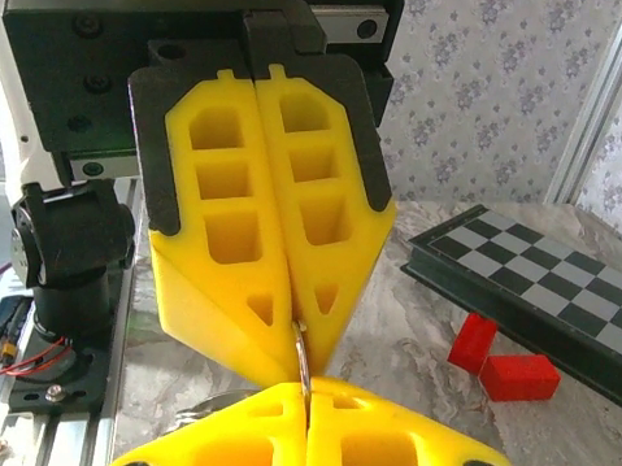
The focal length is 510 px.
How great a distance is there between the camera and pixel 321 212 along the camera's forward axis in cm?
10.6

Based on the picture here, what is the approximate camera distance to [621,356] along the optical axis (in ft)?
1.58

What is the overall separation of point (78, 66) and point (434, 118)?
29.20 inches

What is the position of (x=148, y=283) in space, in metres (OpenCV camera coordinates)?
(-0.174, 0.054, 0.542)

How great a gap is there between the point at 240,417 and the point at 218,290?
2.5cm

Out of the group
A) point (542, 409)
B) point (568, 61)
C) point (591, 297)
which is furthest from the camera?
point (568, 61)

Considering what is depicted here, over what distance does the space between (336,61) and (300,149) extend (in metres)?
0.03

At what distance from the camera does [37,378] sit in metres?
0.41

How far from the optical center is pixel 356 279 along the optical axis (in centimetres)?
10.1

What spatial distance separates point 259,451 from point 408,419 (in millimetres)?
22

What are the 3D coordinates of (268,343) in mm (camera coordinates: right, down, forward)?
(-8, 20, 93)

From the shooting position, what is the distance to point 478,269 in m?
0.58

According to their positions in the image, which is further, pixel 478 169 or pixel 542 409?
pixel 478 169

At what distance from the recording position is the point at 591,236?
0.78m

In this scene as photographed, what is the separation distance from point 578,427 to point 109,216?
1.450 feet

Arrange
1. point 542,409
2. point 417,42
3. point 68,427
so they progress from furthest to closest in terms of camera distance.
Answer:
point 417,42 → point 542,409 → point 68,427

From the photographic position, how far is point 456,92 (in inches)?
30.85

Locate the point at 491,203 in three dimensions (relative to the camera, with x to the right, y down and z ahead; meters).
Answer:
(0.299, -0.050, 0.844)

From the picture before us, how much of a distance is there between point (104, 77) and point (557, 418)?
481 millimetres

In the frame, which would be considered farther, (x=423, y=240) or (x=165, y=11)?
(x=423, y=240)

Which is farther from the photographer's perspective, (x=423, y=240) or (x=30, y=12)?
(x=423, y=240)

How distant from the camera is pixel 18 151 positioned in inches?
14.86

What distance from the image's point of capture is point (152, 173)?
0.10 meters
